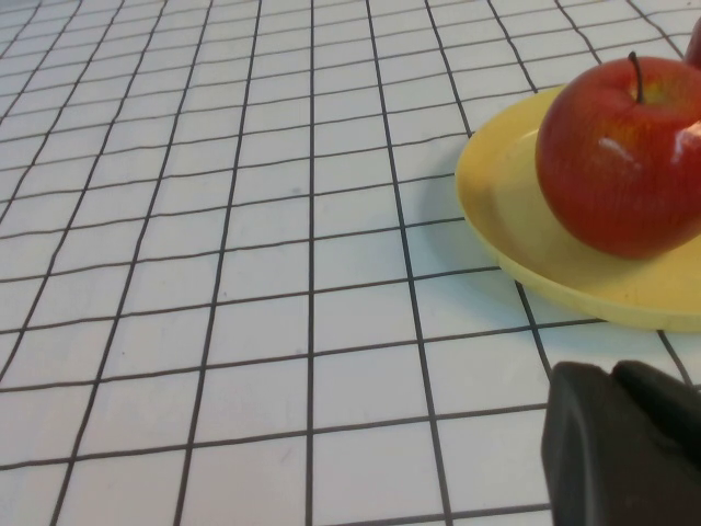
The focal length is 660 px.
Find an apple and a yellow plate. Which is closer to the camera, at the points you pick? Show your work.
Apple: at (619, 134), depth ≈ 25.4 cm
Yellow plate: at (646, 295), depth ≈ 28.6 cm
Comparison: 25.4 < 28.6
Closer: apple
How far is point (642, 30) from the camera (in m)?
0.461
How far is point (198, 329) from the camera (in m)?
0.319
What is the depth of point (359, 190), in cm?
38.0
